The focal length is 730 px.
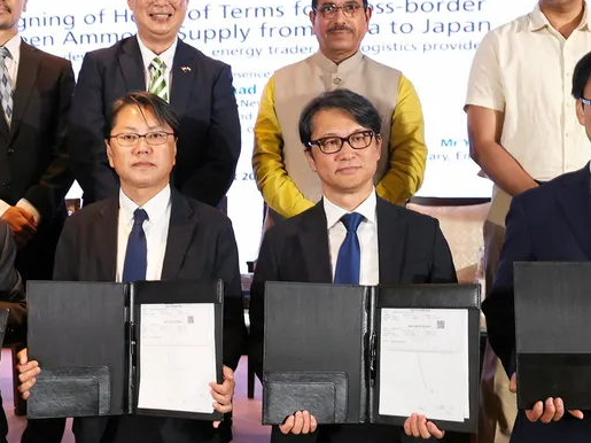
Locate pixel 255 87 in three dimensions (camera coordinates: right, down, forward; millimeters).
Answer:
(-323, -1072, 5871)

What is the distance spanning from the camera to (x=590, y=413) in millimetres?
1799

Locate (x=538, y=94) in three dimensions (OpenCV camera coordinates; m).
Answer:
(0.88, -0.46, 2.65)

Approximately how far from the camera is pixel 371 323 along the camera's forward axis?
1.84 meters

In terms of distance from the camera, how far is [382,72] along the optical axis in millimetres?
2808

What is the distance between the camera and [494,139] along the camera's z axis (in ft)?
8.86

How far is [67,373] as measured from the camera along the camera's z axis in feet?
6.24

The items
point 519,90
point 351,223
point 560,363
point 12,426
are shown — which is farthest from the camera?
point 12,426

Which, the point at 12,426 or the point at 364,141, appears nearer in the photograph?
the point at 364,141

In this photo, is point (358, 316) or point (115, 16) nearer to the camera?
point (358, 316)

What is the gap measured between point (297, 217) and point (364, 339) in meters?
0.42

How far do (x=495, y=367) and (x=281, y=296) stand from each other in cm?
132

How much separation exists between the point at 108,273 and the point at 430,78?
4.21 meters

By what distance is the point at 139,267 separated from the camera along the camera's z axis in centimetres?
209

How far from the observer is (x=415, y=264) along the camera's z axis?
1983mm

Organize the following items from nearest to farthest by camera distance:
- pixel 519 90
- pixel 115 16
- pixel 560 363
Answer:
pixel 560 363, pixel 519 90, pixel 115 16

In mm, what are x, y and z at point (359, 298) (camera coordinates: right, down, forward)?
(160, 193, 1829)

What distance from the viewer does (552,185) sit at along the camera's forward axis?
1886mm

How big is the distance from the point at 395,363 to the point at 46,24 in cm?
520

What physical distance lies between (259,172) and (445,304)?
1.15m

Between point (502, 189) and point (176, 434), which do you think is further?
point (502, 189)

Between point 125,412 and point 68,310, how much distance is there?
31 cm

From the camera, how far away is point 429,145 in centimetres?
586
